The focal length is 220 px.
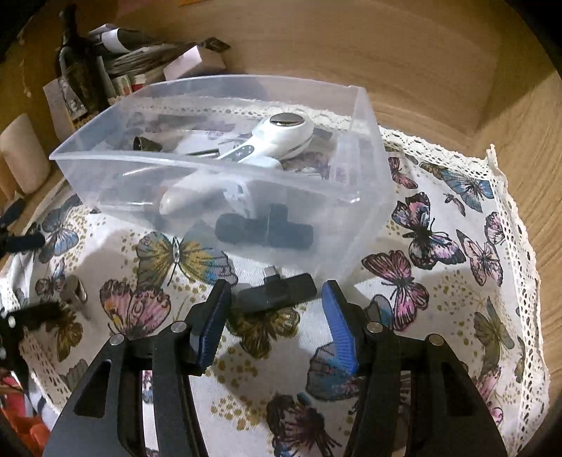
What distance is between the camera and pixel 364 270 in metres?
0.130

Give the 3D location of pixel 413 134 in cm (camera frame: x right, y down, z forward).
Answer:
(22.4, -16.0, 27.2)

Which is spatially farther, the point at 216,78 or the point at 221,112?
the point at 221,112

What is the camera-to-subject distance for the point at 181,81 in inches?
7.31

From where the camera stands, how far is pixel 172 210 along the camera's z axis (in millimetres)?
113

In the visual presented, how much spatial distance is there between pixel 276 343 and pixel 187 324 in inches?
2.03

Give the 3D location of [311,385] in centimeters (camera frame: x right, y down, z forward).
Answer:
(1.9, 7.8, 9.1)

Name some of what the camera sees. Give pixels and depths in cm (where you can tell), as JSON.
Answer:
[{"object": "cloth", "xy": [439, 292], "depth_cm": 11.8}, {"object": "bin", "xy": [365, 197], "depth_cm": 6.7}, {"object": "adapter", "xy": [278, 292], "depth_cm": 11.7}, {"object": "bench", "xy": [439, 70]}]

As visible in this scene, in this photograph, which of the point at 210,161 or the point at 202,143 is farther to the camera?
the point at 202,143

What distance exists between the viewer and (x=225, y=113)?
25.8cm

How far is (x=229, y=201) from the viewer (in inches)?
3.60

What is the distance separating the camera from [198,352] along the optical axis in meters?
0.065

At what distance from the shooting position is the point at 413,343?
0.214 ft

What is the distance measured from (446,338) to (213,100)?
316 mm

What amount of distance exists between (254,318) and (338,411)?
7.0 centimetres

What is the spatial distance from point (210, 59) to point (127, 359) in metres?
0.354

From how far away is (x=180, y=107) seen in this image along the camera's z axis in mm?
246

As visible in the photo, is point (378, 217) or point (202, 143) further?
point (202, 143)
